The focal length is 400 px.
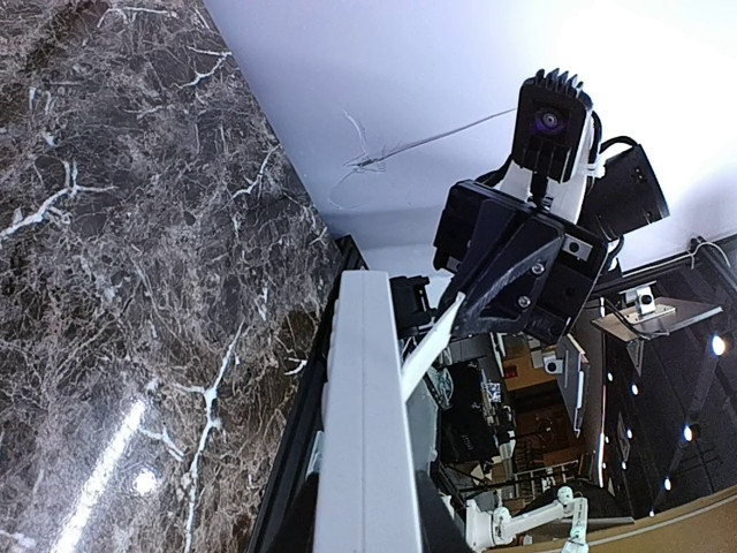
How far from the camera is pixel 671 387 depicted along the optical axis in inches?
144.67

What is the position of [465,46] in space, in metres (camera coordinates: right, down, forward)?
(0.171, -0.370, 0.544)

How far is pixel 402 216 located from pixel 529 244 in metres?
0.580

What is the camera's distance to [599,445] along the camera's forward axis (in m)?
4.650

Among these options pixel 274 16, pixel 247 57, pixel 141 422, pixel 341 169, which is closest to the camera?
pixel 141 422

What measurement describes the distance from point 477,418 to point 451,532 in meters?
3.634

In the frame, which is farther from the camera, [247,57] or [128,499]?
[247,57]

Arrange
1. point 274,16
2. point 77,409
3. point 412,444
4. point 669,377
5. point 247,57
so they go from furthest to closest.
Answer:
point 669,377, point 412,444, point 247,57, point 274,16, point 77,409

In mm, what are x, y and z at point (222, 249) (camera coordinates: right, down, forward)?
(-150, -31, 417)

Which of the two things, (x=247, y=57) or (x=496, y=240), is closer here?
(x=496, y=240)

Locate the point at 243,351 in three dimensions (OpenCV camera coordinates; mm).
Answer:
(-122, 78, 402)

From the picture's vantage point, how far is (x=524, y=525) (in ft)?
2.917

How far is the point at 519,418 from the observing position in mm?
4704

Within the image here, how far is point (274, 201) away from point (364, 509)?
1.713 ft

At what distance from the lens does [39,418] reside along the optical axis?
7.27 inches

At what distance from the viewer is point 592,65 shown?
0.508 meters

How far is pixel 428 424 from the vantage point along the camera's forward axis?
2.953 ft

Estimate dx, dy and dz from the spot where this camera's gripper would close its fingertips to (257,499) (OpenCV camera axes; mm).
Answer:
(-104, 167, 251)

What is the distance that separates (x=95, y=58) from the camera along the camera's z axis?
284 mm

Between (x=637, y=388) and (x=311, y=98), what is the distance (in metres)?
5.784

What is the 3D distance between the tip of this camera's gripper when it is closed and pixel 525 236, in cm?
14.4

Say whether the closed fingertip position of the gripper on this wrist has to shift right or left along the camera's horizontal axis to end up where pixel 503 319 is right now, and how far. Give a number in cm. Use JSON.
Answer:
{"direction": "right", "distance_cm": 7.3}

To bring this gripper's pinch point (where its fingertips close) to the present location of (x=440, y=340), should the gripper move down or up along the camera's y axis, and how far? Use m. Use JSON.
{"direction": "up", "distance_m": 0.029}

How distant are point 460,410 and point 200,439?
11.175 ft

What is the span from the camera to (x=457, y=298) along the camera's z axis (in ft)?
0.538

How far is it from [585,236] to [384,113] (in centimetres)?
51.6

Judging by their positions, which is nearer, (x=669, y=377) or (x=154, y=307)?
(x=154, y=307)
